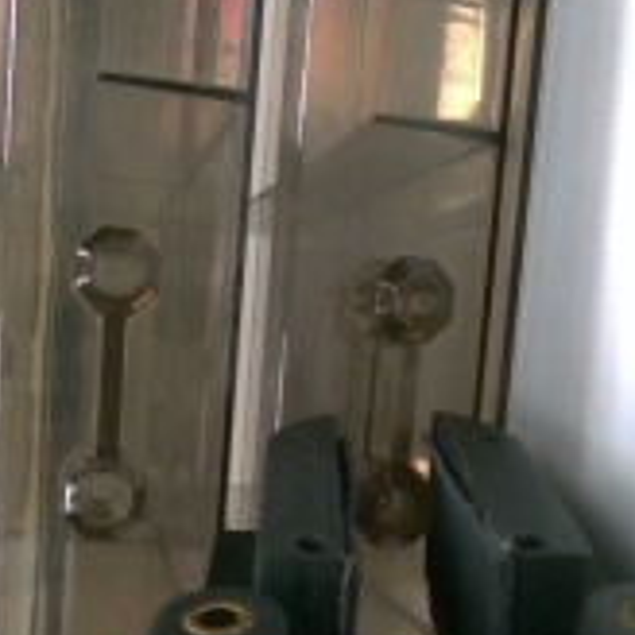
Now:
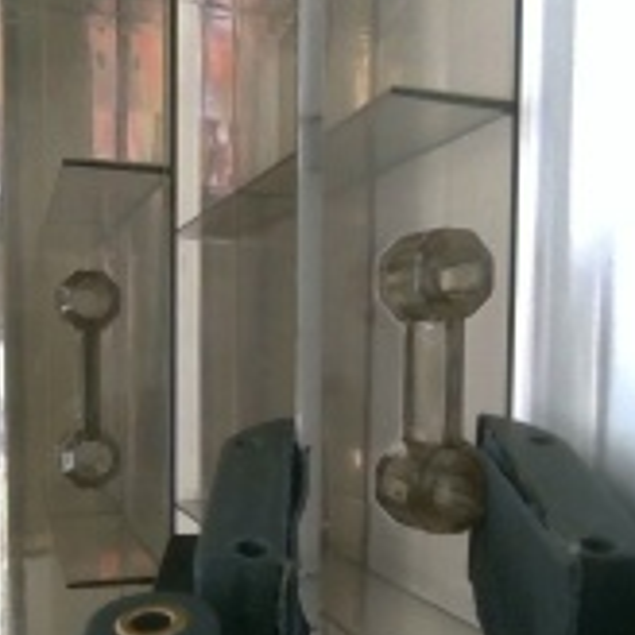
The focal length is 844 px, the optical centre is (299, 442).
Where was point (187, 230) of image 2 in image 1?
[262, 191]
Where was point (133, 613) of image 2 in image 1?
on the gripper
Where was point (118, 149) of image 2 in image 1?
[176, 61]
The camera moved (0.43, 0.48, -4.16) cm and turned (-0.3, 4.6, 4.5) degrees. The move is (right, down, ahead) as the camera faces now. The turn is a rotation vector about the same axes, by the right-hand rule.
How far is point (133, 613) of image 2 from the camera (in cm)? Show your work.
In image 1: it moves with the camera, so can't triangulate
Depth by eye ≈ 6.8 cm
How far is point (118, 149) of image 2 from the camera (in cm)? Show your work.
In image 1: (176, 61)
Lens distortion: small
Without the rotation = (176, 61) rotated by (0.3, -4.6, -4.5) degrees = (75, 63)
Shift in y = 63 - 149 = -86 px
Pixels from centre = 63 - 442 = -379 px
Depth = (focal length × move down - pixels from centre × move ahead) / shift = (844 × 0.48 - (-379) × (-4.16)) / (-86) = (405.12 - 1576.64) / (-86) = -1171.52 / (-86) = 13.6 cm
